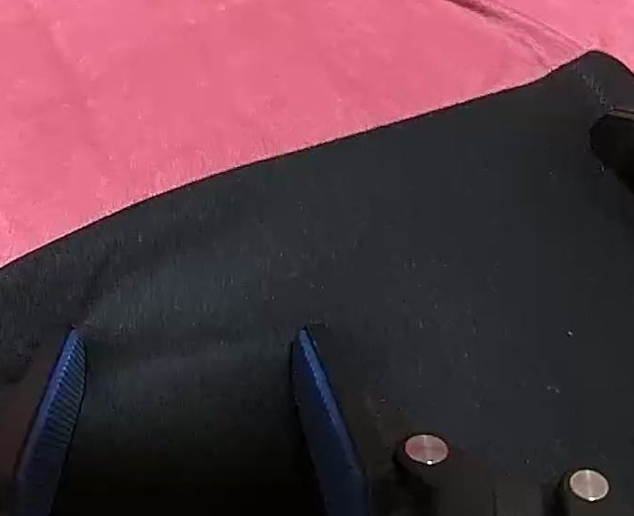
depth reading for the spot at (89, 397): 12.1 cm.
the spot at (166, 69) range from camera: 20.1 cm.
closer: the spot at (211, 82) or the spot at (175, 327): The spot at (175, 327).
range to the spot at (221, 143): 18.9 cm.
